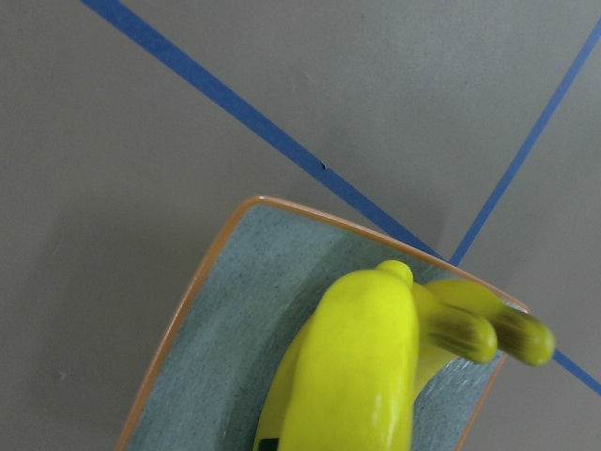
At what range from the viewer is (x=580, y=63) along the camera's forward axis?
327 millimetres

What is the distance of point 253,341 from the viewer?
208mm

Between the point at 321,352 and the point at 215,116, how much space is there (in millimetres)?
137

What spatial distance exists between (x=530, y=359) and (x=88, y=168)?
197 millimetres

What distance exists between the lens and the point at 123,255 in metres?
0.22

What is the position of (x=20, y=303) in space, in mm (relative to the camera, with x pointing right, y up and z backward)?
(-131, -35, -202)

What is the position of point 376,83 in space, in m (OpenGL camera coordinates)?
(0.044, 0.084, -0.255)

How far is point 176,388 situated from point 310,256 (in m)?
0.08

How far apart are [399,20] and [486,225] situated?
0.16m

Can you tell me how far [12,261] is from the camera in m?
0.20

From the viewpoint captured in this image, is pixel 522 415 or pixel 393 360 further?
pixel 522 415

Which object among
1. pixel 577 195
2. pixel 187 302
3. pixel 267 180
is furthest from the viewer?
pixel 577 195

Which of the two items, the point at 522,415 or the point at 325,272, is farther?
the point at 522,415

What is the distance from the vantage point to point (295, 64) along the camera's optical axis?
0.23m

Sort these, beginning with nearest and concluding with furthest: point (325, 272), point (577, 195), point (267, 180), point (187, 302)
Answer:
1. point (187, 302)
2. point (325, 272)
3. point (267, 180)
4. point (577, 195)

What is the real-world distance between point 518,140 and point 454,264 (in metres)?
0.10

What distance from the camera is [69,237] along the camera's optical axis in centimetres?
20.5

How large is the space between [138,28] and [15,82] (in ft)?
0.18

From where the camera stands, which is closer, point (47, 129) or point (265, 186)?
point (47, 129)

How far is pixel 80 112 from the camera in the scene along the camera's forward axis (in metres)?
0.19

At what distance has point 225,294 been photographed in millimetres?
187

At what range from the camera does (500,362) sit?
0.910 ft

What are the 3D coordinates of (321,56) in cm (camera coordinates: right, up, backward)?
(1.1, 9.2, -23.7)
